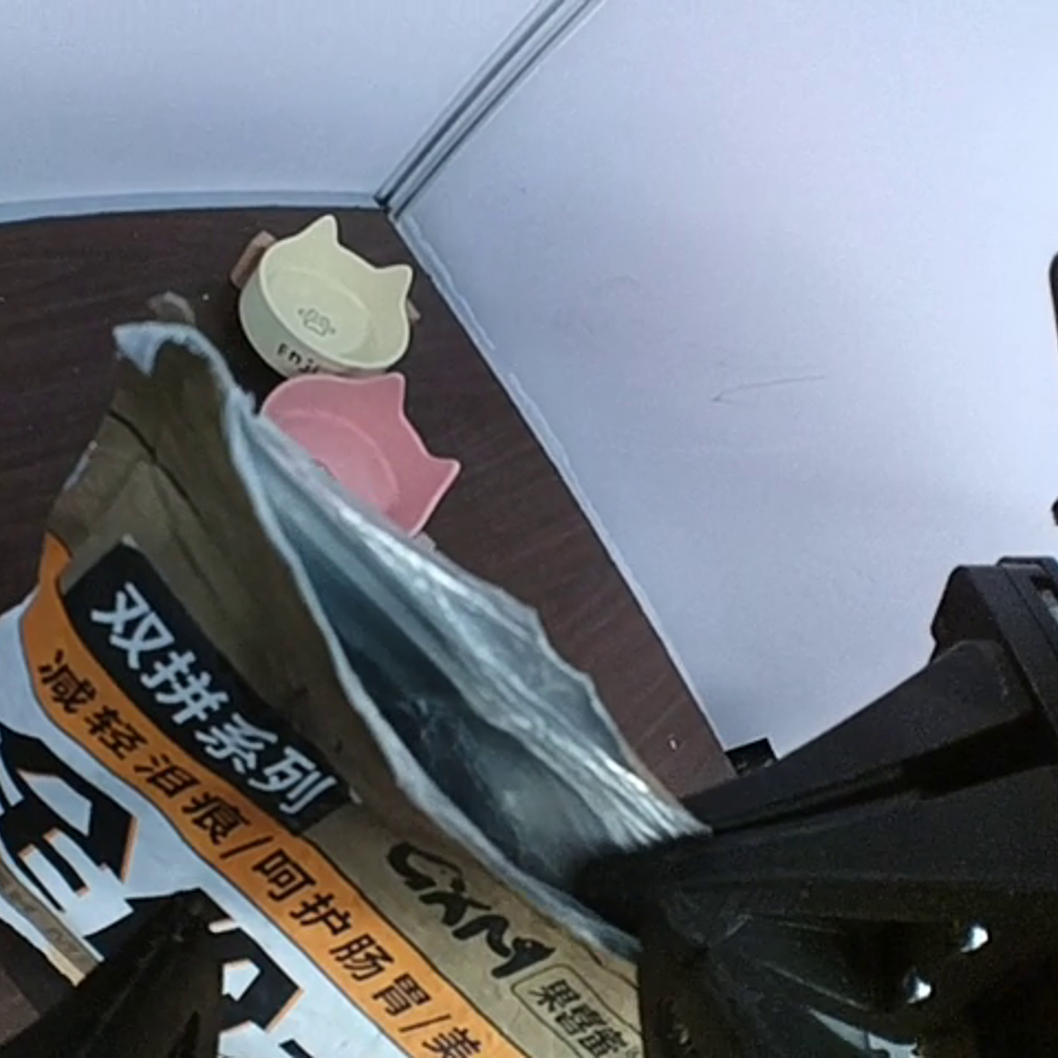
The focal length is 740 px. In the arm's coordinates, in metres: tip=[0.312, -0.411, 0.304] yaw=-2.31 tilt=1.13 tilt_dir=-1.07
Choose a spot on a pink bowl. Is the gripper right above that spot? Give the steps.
Pink bowl: at (351, 424)
Spot straight below the gripper: (346, 942)
Offset right in the picture ≈ 0.105 m
Offset up in the picture ≈ 0.348 m
Picture right, in the arm's axes = (cos(yaw), sin(yaw)) = (cos(-2.31), sin(-2.31)) = (-0.674, -0.739)
Picture up, in the arm's axes = (-sin(yaw), cos(yaw)) = (0.739, -0.674)
Move = offset right × picture right + offset up × picture up = 0.105 × (-0.674, -0.739) + 0.348 × (0.739, -0.674) = (0.186, -0.312) m
Target = tip + move = (0.312, -0.411) + (0.186, -0.312) = (0.498, -0.723) m
Distance to move = √(0.186² + (-0.312)²) = 0.363 m
Lined up (within 0.02 m)? 0.363 ≥ 0.02, so no
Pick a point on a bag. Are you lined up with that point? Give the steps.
Bag: at (131, 728)
Spot straight below the gripper: (346, 942)
Offset right in the picture ≈ -0.039 m
Offset up in the picture ≈ 0.029 m
Picture right, in the arm's axes = (cos(yaw), sin(yaw)) = (cos(-2.31), sin(-2.31)) = (-0.674, -0.739)
Picture up, in the arm's axes = (-sin(yaw), cos(yaw)) = (0.739, -0.674)
Move = offset right × picture right + offset up × picture up = -0.039 × (-0.674, -0.739) + 0.029 × (0.739, -0.674) = (0.048, 0.009) m
Target = tip + move = (0.312, -0.411) + (0.048, 0.009) = (0.360, -0.402) m
Distance to move = √(0.048² + 0.009²) = 0.049 m
Lined up (within 0.02 m)? 0.049 ≥ 0.02, so no
